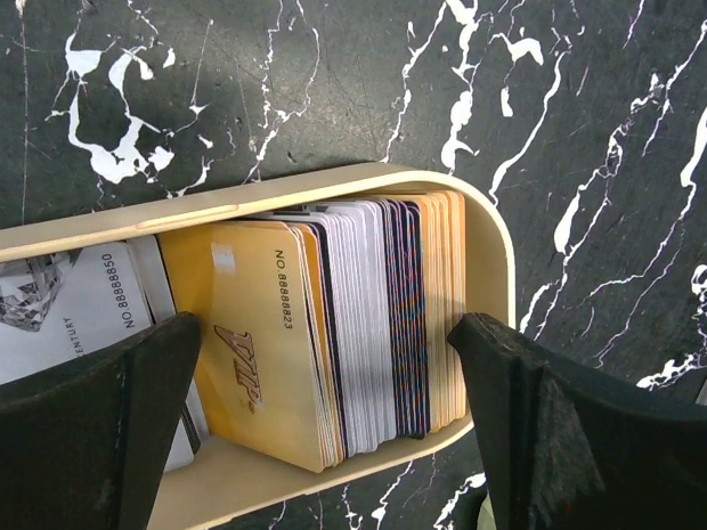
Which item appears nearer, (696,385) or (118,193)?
(118,193)

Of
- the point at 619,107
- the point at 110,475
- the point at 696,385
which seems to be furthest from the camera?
the point at 696,385

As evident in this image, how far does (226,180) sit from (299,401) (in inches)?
3.07

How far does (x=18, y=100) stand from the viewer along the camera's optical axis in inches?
5.14

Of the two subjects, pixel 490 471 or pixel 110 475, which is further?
pixel 490 471

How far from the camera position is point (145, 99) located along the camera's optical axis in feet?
0.46

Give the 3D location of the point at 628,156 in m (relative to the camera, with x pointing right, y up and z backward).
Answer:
(0.124, 0.049, -0.201)

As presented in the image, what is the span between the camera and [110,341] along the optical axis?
0.14 meters

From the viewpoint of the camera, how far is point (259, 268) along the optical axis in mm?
126

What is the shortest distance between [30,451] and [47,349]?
81 mm

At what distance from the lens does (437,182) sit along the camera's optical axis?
0.13 meters

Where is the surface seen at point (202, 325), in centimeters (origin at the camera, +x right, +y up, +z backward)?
(-5.0, -2.0, -14.7)

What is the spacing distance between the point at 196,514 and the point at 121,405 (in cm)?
7.4

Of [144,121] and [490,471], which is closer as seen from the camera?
[490,471]

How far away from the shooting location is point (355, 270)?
12.9cm

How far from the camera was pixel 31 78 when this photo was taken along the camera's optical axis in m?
0.13

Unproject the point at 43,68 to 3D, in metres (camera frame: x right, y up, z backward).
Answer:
(-0.090, 0.057, -0.130)

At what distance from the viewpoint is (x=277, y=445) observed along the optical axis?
151 millimetres

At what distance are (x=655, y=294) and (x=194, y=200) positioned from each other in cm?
23.1

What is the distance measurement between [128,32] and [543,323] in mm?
204

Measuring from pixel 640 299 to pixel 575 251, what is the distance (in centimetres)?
5.6

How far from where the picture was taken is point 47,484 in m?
0.07

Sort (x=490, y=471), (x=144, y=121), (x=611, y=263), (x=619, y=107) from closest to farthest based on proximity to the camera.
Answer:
1. (x=490, y=471)
2. (x=144, y=121)
3. (x=619, y=107)
4. (x=611, y=263)
